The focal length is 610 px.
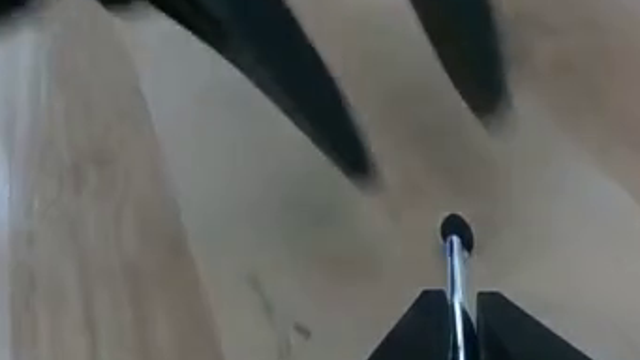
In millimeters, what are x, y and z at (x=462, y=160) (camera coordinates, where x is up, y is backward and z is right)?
(4, -129, 31)

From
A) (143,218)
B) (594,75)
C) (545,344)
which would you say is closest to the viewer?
(545,344)

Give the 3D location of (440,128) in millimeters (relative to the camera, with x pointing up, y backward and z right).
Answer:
(12, -137, 27)

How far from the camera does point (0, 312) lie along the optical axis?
0.491ft

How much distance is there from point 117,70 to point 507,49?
0.12m

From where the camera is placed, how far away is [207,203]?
14.9 cm

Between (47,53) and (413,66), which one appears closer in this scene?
(413,66)

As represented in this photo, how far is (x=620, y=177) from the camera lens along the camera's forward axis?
11.2cm

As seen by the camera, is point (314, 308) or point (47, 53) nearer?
point (314, 308)

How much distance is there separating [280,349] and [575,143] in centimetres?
7.1

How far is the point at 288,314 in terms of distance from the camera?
0.12m

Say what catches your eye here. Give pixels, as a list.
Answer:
- ferrule (457,314)

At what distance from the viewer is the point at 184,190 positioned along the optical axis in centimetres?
15.5

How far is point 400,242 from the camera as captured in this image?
4.68 inches

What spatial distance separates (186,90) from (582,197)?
11.6 centimetres

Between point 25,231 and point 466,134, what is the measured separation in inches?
4.49

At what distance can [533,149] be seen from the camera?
0.12 m

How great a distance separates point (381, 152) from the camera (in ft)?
0.46
